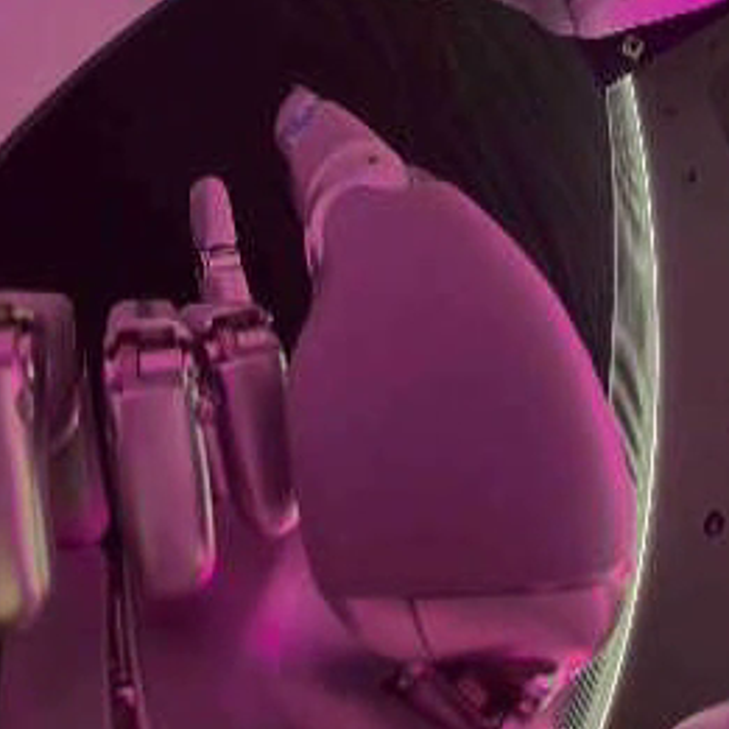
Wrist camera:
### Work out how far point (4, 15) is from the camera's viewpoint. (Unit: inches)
3.0 in

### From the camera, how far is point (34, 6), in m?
0.090 m

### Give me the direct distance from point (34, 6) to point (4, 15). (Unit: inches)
0.7 in

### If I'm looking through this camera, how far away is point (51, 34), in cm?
11.3 cm

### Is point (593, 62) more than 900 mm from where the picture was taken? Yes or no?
yes

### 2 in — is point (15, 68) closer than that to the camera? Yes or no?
no

